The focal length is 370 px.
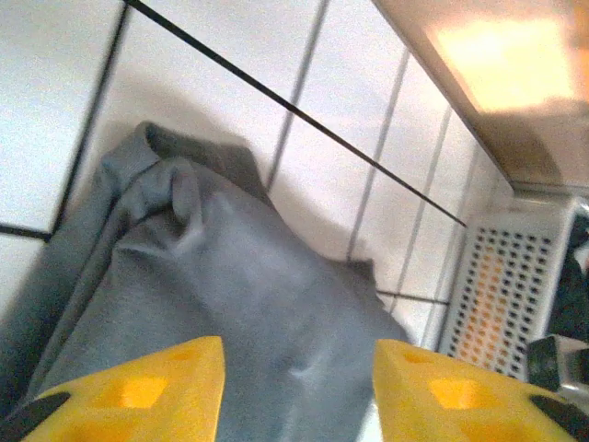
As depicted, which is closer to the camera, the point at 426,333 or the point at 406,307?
the point at 406,307

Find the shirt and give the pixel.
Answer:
(231, 303)

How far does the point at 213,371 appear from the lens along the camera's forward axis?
3.33 inches

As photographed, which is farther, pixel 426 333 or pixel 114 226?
pixel 426 333

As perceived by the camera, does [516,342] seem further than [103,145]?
Yes

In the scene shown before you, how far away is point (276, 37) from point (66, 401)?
193 millimetres

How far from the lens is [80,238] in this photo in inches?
5.78

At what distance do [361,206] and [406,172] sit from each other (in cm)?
7.0

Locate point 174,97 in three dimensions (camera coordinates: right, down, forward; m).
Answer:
(-0.054, -0.058, 0.166)

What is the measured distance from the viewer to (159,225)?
0.519ft

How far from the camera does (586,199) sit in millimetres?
550

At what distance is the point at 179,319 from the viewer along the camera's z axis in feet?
0.539

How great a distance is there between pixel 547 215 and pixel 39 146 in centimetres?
42.6

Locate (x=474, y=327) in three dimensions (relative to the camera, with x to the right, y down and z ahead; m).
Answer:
(0.209, 0.120, 0.417)

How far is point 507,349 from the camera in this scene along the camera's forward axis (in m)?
0.381

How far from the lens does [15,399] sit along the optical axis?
5.57 inches

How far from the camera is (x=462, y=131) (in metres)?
0.395

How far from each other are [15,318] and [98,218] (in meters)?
0.047
